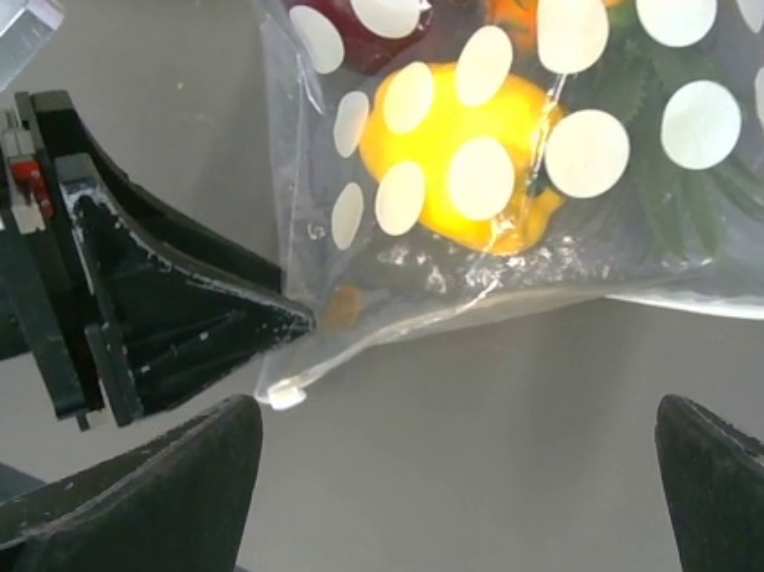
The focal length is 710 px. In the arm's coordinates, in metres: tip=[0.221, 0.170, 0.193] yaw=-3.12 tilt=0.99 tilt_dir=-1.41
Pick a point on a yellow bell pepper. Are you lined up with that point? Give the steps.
Yellow bell pepper: pixel (520, 116)
Going straight down, the gripper lands at: (545, 394)
Offset right in the picture ~ 0.001 m
Offset up in the picture ~ 0.099 m
Picture right, in the arm's axes = (cos(yaw), sin(yaw)) = (cos(-3.12), sin(-3.12)) = (-1.000, -0.022)
Picture up, in the arm's axes = (-sin(yaw), cos(yaw)) = (0.022, -1.000)
Move = offset right * picture right + offset up * picture up = 0.001 * (-1.000, -0.022) + 0.099 * (0.022, -1.000) = (0.001, -0.099) m
Target = tip + move = (0.221, 0.170) + (0.001, -0.099) = (0.222, 0.071) m
Length of the move = sqrt(0.001**2 + (-0.099)**2) = 0.099 m
Lined up (within 0.02 m)? 0.099 >= 0.02, so no
